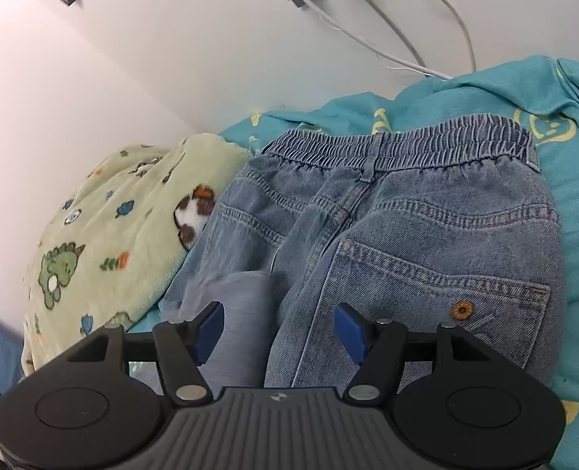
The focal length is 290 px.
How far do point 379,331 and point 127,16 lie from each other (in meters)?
0.890

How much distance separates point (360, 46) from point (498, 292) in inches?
15.01

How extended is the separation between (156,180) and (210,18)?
0.385 metres

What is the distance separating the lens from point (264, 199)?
1.044ft

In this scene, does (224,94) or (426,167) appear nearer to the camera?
(426,167)

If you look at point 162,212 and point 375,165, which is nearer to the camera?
point 375,165

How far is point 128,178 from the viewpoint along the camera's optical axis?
724 mm

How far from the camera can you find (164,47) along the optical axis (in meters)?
0.625

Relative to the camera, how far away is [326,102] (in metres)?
0.526

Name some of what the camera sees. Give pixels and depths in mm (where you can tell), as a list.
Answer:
- teal bedsheet [571,200]
- green dinosaur blanket [122,224]: 575 mm

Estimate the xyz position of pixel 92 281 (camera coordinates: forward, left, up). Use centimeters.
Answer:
(51.3, 41.2, -9.9)

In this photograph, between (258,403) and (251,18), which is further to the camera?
(251,18)

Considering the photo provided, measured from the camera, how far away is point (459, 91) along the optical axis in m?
0.220

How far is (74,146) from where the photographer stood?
88.1cm

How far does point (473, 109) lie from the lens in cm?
21.3

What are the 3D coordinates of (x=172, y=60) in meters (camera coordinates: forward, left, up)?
(0.673, 0.325, 0.489)

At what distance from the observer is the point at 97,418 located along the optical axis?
41 mm

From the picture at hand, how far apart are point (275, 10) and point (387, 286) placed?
0.436 m
